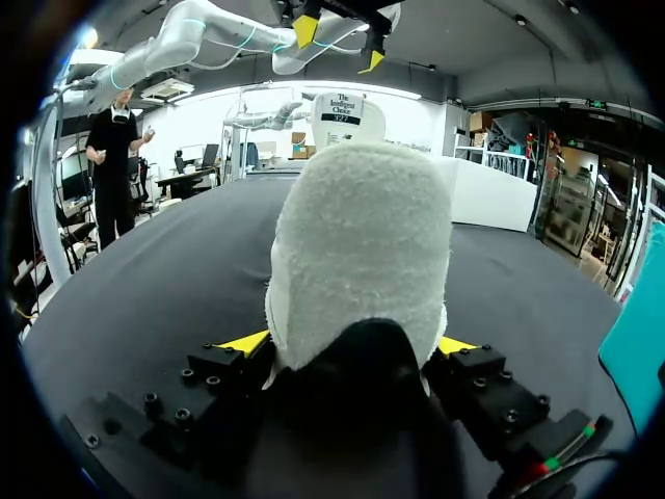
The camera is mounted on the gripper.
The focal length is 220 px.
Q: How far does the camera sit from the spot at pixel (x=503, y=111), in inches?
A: 116.3 inches
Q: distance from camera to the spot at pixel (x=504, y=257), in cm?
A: 29.5 centimeters
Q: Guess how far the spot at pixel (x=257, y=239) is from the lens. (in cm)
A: 27.1 centimeters
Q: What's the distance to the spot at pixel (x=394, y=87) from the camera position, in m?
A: 3.615 meters
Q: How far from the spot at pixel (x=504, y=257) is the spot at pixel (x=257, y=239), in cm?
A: 38.1 centimeters
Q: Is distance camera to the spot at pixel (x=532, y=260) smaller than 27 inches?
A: yes
